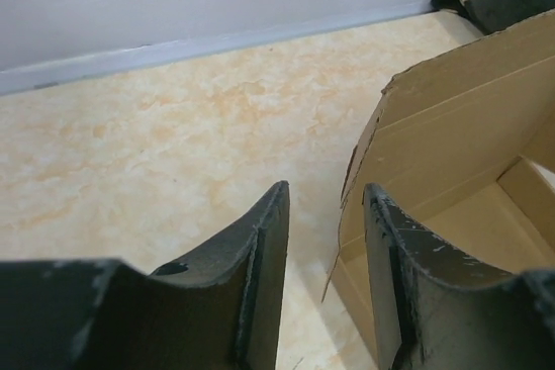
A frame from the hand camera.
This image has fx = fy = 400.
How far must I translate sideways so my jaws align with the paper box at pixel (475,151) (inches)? 5.2 to the right
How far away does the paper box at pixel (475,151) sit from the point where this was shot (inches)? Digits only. 14.3
